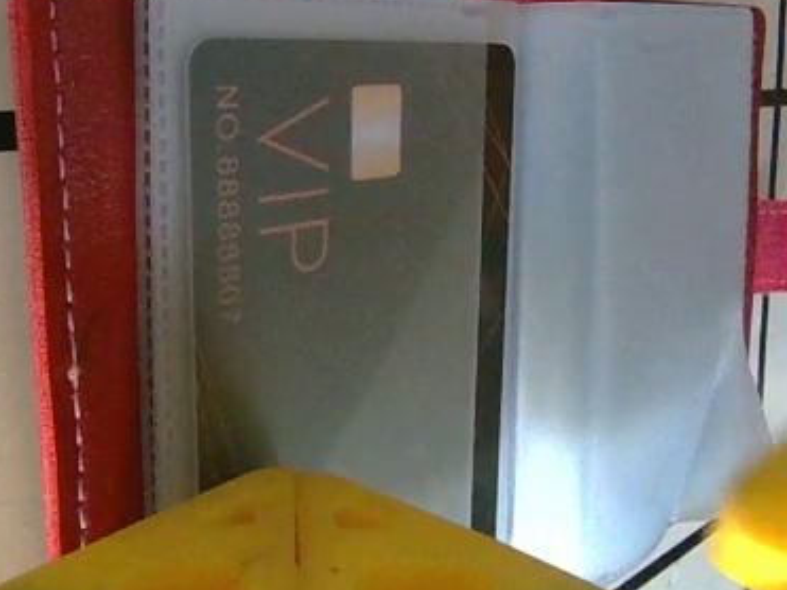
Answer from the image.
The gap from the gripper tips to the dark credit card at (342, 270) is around 28 millimetres.
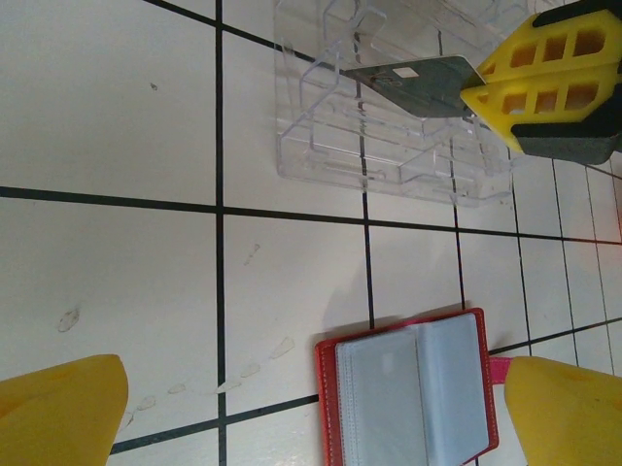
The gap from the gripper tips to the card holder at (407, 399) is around 163 millimetres.
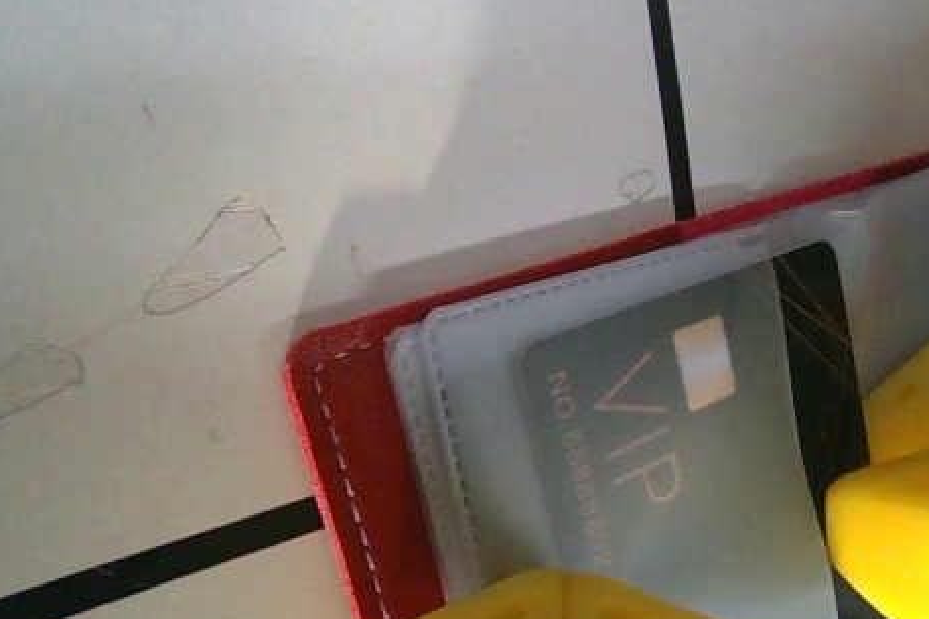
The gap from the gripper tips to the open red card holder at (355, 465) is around 29 millimetres.
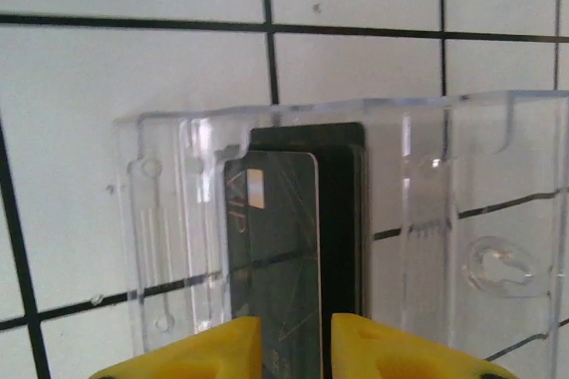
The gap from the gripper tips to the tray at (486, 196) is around 185 millimetres.
